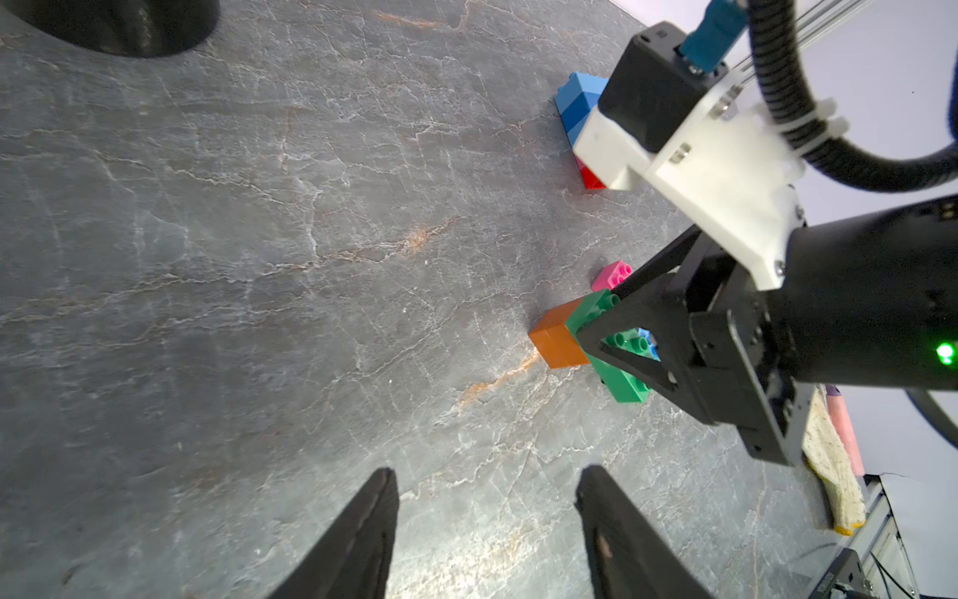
Prompt: The gripper must shift which way to line up with the orange square brick at column 557, row 346, left or right?
Response: right

Prompt: How far away along the pointing direction is the orange square brick at column 557, row 346 from the gripper fingertips? (Unit: centimeters)
Response: 13.1 centimeters

